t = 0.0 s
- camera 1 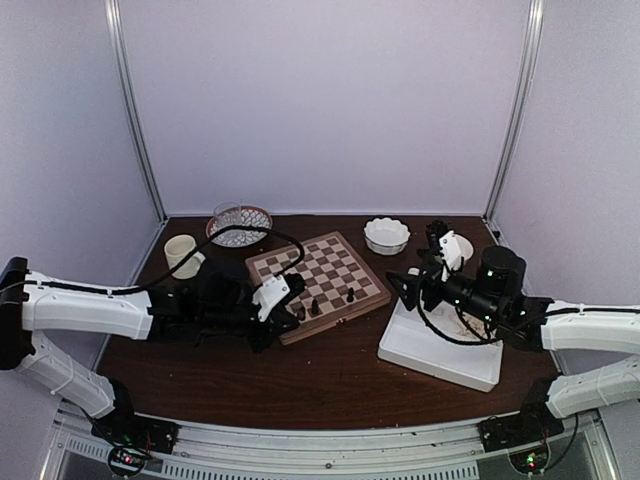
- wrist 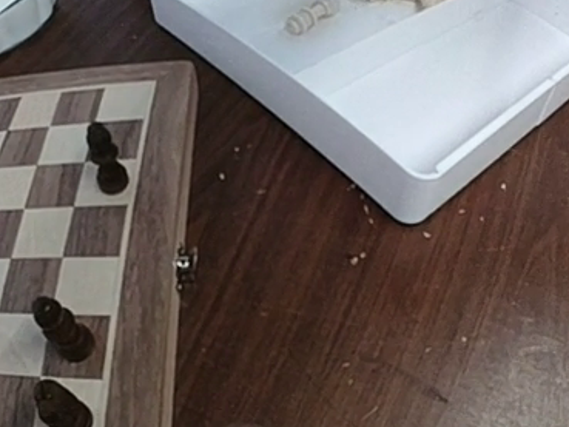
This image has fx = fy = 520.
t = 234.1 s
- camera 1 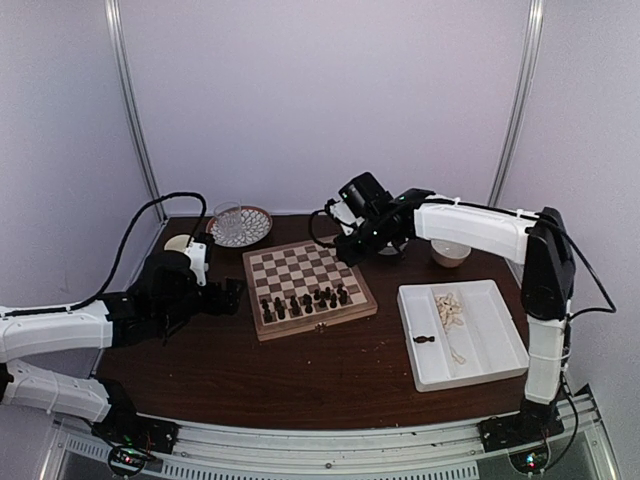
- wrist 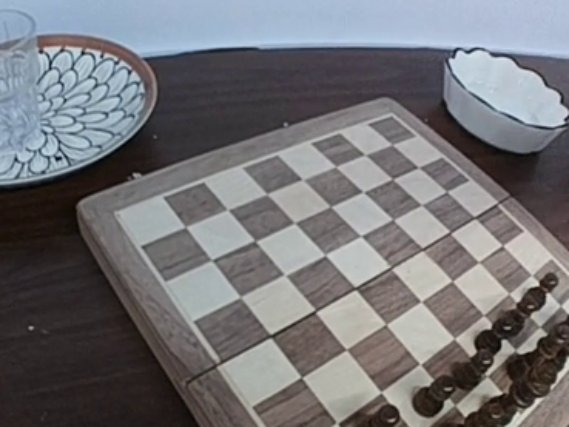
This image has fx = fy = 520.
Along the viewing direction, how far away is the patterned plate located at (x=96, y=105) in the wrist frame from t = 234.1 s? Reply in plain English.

Estimated at 16.1 inches.

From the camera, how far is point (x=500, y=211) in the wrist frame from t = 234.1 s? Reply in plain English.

Depth: 14.7 inches.

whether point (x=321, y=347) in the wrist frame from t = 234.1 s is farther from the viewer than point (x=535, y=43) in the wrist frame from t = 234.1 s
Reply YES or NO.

NO.

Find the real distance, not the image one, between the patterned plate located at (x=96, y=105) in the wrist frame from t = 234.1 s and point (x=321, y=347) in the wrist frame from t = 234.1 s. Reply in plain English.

~11.0 inches

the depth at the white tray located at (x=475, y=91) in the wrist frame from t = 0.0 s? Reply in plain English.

About 13.3 inches from the camera.

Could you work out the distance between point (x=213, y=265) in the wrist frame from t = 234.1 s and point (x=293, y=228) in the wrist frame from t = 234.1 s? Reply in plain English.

approx 2.3 inches

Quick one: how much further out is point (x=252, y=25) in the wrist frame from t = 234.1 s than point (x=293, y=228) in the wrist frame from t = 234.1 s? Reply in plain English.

by 8.7 inches

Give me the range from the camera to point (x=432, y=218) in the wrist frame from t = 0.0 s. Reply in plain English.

Its depth is about 11.1 inches.

